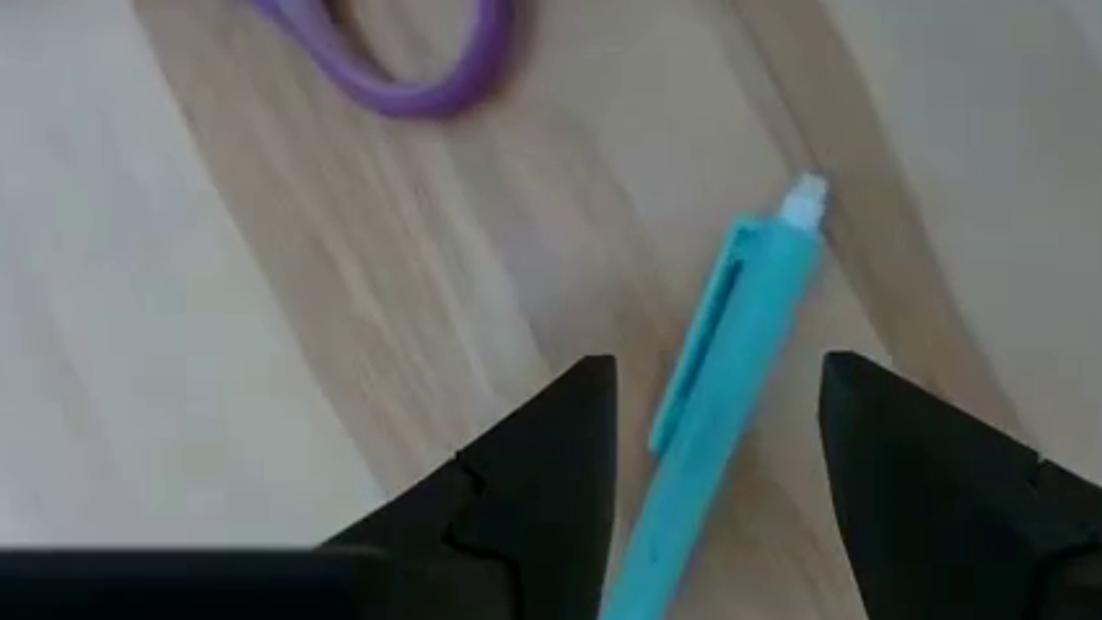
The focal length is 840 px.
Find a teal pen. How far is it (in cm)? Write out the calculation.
Location: (709, 385)
Edges: (654, 421), (732, 455)
Size in pixels = sqrt((732 - 654)^2 + (455 - 421)^2) = 85 px
True size: about 1.3 cm
Depth = focal length * true size / size in pixels = 840 * 1.3 / 85 = 12.8 cm
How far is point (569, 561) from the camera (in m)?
0.073
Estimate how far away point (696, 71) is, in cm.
12.9
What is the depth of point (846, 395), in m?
0.094
